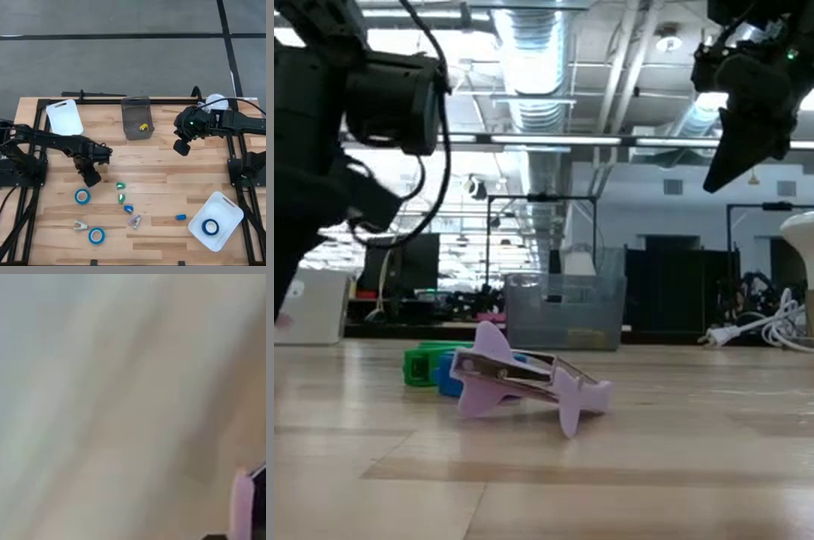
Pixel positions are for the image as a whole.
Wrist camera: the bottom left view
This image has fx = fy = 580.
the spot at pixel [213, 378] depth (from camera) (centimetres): 12.5
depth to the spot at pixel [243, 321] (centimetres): 11.9
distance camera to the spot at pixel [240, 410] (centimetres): 12.6
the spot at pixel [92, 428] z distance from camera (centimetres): 13.5
